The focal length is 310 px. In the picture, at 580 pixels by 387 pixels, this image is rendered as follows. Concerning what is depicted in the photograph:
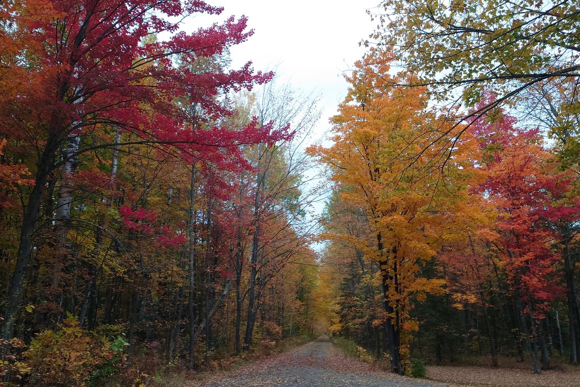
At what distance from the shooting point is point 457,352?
2270cm

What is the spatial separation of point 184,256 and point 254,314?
6573 mm

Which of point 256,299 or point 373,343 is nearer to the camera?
point 256,299

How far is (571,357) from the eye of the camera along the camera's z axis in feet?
61.1

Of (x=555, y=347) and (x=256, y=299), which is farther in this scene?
(x=555, y=347)

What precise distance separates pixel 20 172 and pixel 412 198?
8612mm

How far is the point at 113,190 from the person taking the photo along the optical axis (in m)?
9.52

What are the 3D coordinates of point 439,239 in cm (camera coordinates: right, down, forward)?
(499, 152, 1027)

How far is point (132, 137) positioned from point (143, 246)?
5129mm

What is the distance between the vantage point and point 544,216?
12914 mm

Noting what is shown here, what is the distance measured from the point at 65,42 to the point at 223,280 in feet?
37.0

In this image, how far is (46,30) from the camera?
16.2ft

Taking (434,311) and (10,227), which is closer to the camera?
(10,227)

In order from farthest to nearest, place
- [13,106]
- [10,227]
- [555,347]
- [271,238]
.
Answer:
[555,347] → [271,238] → [10,227] → [13,106]

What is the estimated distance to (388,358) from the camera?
14.2 metres

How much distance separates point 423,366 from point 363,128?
885 centimetres

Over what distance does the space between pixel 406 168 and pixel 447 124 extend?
1083mm

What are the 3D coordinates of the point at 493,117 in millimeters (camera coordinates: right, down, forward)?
(3334, -1239, 5059)

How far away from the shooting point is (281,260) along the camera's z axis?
15562 millimetres

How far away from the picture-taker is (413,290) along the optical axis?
10.4 m

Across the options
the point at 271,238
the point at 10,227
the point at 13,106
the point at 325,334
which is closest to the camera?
the point at 13,106

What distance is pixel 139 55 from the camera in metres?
5.52

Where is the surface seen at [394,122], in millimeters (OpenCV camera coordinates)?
(3149, -2122, 9273)
